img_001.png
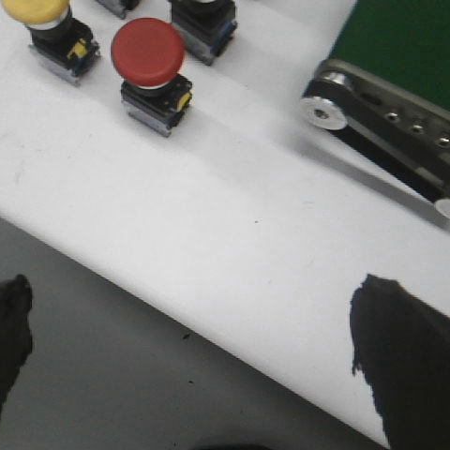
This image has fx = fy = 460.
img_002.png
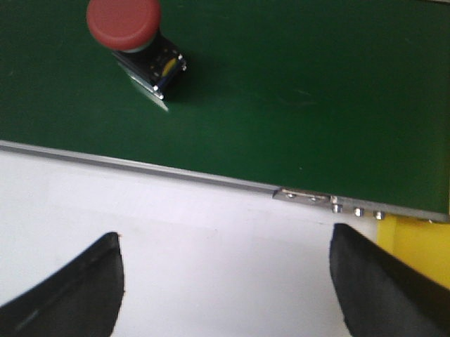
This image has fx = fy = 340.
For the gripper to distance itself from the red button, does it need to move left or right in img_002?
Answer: right
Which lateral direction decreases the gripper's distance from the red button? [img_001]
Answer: left
